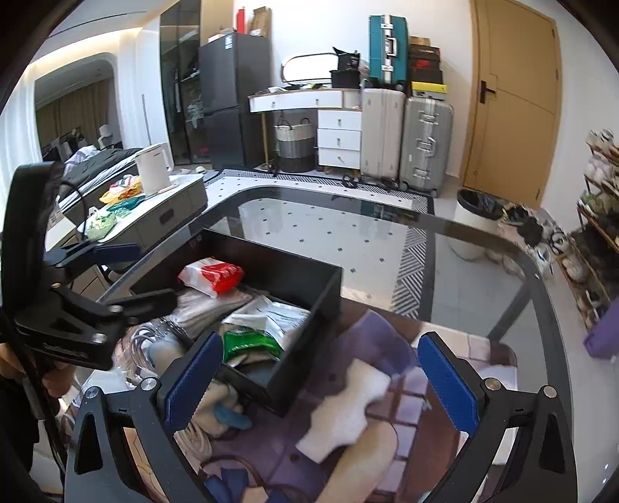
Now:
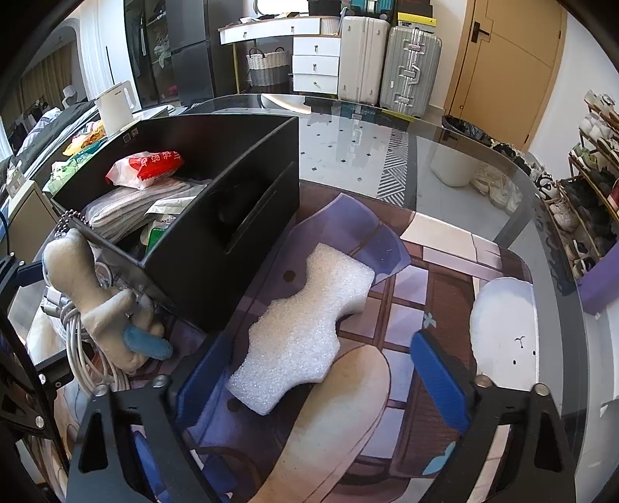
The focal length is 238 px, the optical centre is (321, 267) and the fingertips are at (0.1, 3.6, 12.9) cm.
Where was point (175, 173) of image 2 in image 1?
[238, 283]
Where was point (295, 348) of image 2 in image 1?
[340, 424]
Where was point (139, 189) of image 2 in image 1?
[212, 297]
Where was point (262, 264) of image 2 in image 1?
[313, 368]
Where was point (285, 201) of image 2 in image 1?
[331, 324]
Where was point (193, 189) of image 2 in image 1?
[255, 301]
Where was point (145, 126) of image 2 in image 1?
[207, 233]
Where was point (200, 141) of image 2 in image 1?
[260, 263]
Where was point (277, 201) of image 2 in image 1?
[327, 325]
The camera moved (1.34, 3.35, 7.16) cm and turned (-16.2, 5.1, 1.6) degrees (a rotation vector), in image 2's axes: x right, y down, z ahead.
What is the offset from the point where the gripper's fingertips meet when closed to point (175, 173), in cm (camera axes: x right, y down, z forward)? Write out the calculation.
Match in image 1: (238, 283)
Lens distortion: too large to triangulate
Estimated depth ≈ 18.9 cm
Right of the camera ≈ -14.4 cm
Down from the camera ≈ -9.4 cm
From the fingertips = (right, down, depth) − fingertips = (-14.4, -9.4, 18.9) − (0.1, 3.6, 12.9) = (-14.5, -13.0, 6.0) cm
Would closing now pinch that exact spot? no
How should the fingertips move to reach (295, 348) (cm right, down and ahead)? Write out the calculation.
Match in image 1: (340, 424)
Lens distortion: too large to triangulate
Estimated depth ≈ 9.9 cm
Right of the camera = (x − centre x) × depth ÷ focal length = (295 − 321) × 9.9 ÷ 238 = -1.1 cm
Down from the camera = (y − centre y) × depth ÷ focal length = (348 − 267) × 9.9 ÷ 238 = 3.4 cm
From the fingertips = (right, down, depth) − fingertips = (-1.1, 3.4, 9.9) − (0.1, 3.6, 12.9) = (-1.2, -0.2, -3.0) cm
Would closing now pinch that exact spot? maybe
